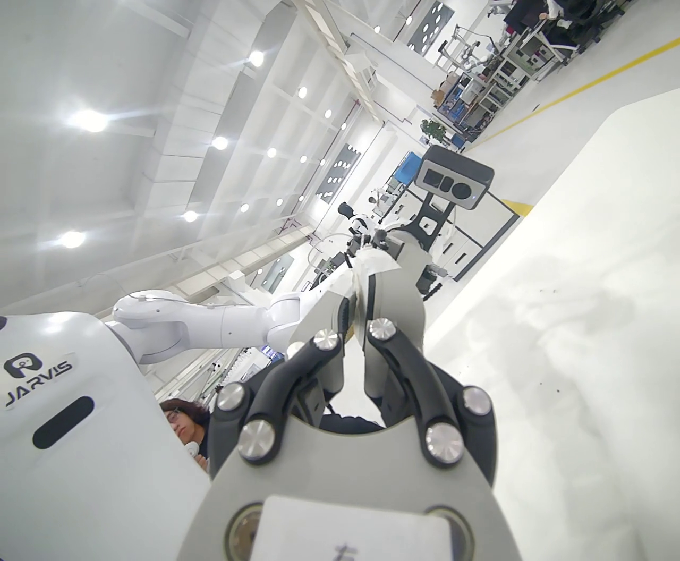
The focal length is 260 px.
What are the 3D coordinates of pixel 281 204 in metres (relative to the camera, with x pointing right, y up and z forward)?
(-1.626, 1.674, 6.614)

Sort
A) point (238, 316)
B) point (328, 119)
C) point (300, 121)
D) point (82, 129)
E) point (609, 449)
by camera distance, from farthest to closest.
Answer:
1. point (328, 119)
2. point (300, 121)
3. point (82, 129)
4. point (238, 316)
5. point (609, 449)

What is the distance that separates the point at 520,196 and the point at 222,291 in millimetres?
5752

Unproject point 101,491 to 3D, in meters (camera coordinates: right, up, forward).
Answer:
(-0.283, -0.261, 0.251)

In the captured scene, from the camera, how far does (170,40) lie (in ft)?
8.404

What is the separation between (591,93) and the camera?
2.303 meters

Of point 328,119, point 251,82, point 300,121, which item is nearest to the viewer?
point 251,82

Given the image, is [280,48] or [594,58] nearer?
[594,58]

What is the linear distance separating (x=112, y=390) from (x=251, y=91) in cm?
479.3

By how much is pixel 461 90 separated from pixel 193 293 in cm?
705.8

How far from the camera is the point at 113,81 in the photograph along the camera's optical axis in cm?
236.5

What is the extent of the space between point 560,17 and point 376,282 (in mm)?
5242

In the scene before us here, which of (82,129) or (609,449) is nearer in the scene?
(609,449)

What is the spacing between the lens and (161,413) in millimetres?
380

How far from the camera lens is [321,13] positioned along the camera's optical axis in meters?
3.606

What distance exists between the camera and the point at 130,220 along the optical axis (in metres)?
3.493

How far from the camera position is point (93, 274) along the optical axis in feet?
11.326

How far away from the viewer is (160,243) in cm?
424.2

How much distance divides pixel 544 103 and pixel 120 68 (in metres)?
5.259

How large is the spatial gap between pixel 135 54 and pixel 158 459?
12.421ft

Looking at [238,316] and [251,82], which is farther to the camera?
[251,82]

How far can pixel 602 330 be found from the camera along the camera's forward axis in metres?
0.241

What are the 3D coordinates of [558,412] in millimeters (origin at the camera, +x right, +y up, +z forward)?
(209, -141, 233)
